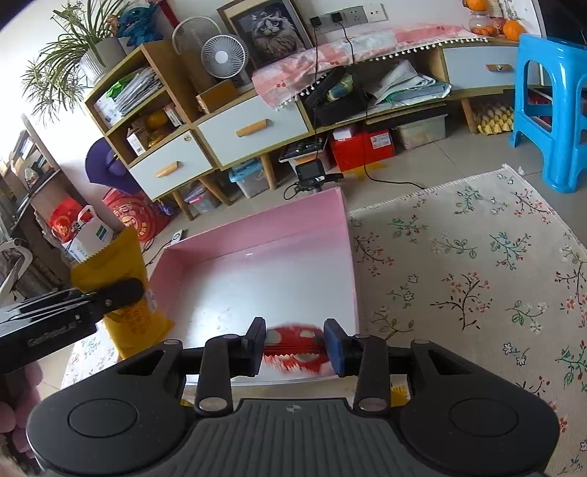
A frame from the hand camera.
Q1. the depth at the red snack packet seen at (293,350)?
A1. Maybe 0.122 m.

Q2. From this vantage point, how far off is the floral cloth seen at (477,275)?
A2. About 0.195 m from the camera.

Q3. State how much farther from the camera point (507,163) is than point (270,277).
A3. About 0.391 m.

